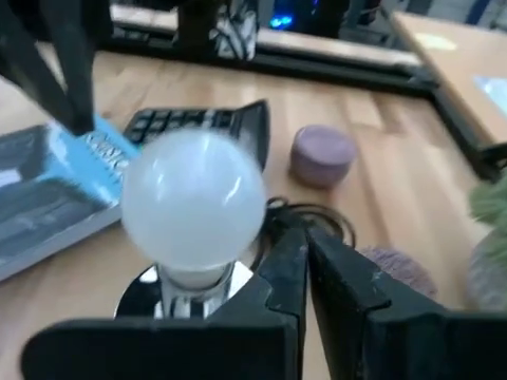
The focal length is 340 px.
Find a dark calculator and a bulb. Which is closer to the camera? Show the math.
Dark calculator: at (243, 122), depth: about 34.7 cm
Bulb: at (193, 186), depth: about 11.3 cm
Compare the depths: 11.3 < 34.7
Answer: bulb
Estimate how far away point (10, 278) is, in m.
0.229
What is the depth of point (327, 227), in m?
0.311
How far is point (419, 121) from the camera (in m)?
0.480
